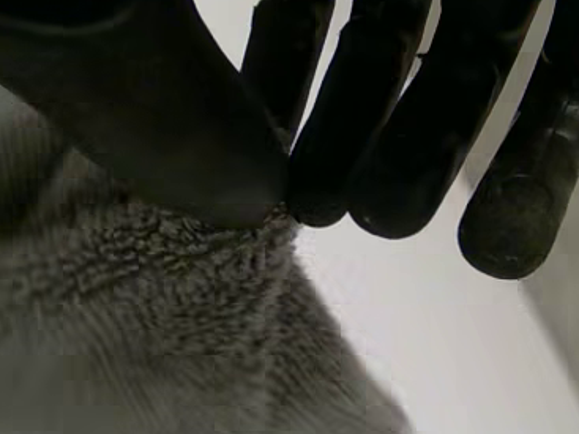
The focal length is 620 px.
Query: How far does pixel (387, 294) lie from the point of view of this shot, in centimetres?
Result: Approximately 48.5 centimetres.
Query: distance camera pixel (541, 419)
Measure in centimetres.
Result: About 53.2 centimetres from the camera.
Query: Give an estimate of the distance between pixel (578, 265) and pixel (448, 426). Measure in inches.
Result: They're about 9.9 inches apart.
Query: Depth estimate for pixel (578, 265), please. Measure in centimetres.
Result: Looks like 60.3 centimetres.
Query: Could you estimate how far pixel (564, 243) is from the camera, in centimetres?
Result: Looks like 61.2 centimetres.
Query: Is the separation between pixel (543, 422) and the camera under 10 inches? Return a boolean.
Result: false
